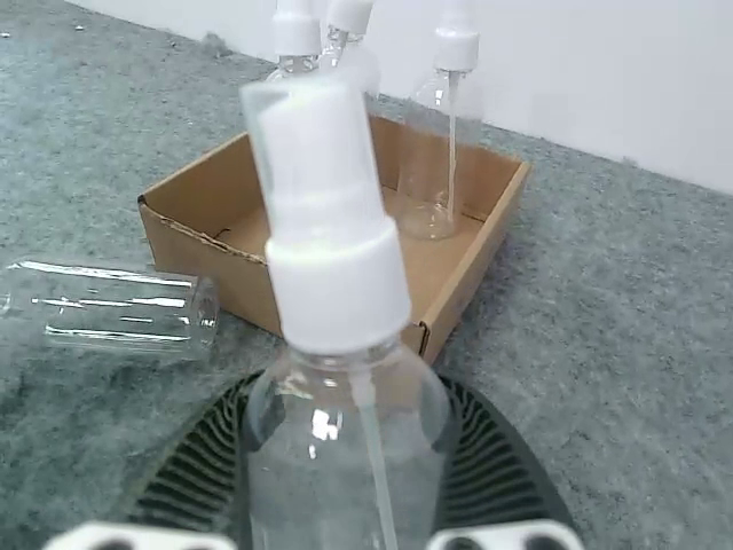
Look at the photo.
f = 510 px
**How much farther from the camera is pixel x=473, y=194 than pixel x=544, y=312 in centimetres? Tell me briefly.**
Around 6.0 centimeters deeper.

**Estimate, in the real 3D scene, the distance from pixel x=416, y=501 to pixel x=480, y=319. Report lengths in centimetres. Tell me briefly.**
Roughly 21.1 centimeters in a straight line.

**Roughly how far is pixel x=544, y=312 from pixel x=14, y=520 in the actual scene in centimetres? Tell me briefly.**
Looks like 27.7 centimeters.

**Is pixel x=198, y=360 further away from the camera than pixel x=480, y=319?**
No.

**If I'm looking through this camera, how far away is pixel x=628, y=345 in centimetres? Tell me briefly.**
About 29.7 centimeters from the camera.

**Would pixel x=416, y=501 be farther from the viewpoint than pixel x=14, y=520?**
No.

